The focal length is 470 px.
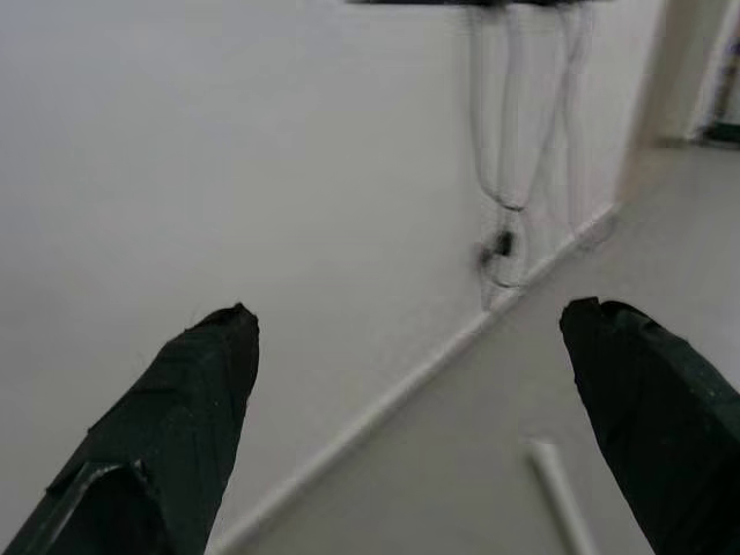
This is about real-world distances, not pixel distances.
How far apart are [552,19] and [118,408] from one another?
1.08 metres

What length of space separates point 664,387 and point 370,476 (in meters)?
0.88

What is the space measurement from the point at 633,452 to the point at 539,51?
1.02 m

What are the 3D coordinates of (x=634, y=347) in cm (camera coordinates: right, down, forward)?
(4.5, 1.3, 8.1)

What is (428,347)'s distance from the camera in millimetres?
1029

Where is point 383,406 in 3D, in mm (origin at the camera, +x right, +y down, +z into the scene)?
(29, 274, 959)

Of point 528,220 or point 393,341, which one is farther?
point 528,220

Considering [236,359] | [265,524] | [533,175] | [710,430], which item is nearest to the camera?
[710,430]

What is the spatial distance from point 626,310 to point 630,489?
0.03 m

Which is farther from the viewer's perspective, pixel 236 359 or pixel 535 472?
pixel 535 472

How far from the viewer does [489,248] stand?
1.08 m

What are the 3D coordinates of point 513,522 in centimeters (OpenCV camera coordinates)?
(24.8, 43.1, 81.0)

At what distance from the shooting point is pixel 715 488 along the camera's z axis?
6.6 centimetres

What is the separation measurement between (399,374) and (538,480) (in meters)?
0.32

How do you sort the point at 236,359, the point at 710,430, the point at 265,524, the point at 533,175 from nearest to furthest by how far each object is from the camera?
the point at 710,430 → the point at 236,359 → the point at 265,524 → the point at 533,175

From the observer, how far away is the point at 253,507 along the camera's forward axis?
31.02 inches

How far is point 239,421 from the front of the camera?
93 millimetres

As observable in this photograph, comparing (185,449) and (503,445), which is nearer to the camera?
(185,449)

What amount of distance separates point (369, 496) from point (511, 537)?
24.8 cm

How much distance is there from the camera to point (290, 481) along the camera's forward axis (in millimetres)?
824

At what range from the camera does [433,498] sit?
84.2 centimetres

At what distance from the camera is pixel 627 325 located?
0.08m

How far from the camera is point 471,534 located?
0.80 metres
